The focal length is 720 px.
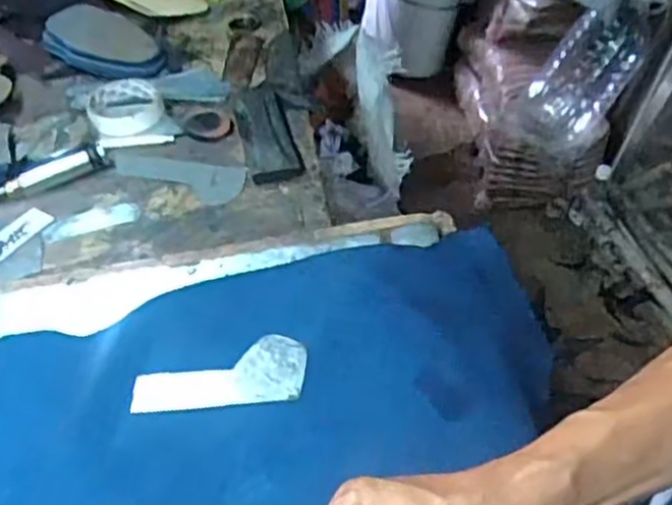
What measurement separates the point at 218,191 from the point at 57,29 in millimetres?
427

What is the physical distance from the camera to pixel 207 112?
86.5cm

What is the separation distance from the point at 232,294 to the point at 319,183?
7.79 inches

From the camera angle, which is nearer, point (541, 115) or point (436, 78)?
point (541, 115)

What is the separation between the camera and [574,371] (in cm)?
159.3

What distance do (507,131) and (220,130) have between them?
45.56 inches

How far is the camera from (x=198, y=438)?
1.821ft

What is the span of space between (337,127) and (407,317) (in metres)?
0.723

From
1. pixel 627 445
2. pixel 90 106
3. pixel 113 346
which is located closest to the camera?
pixel 627 445

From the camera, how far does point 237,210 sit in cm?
75.2

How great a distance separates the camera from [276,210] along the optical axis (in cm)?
74.3

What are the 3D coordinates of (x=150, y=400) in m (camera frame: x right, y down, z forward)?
(-0.144, 0.115, 0.569)

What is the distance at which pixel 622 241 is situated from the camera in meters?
1.778

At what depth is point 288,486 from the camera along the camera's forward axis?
1.710ft

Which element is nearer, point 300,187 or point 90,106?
point 300,187

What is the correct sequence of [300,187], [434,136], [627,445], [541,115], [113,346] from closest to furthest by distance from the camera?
[627,445] < [113,346] < [300,187] < [541,115] < [434,136]

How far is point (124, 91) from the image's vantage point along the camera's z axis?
2.894ft

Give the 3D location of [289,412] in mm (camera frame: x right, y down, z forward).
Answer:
(-35, 123, 556)

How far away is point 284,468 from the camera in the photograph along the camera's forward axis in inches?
20.88

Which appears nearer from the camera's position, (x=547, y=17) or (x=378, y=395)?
(x=378, y=395)

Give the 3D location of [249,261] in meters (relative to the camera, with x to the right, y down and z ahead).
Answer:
(-0.078, 0.008, 0.658)

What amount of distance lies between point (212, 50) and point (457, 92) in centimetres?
143.1

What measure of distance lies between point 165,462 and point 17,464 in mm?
107
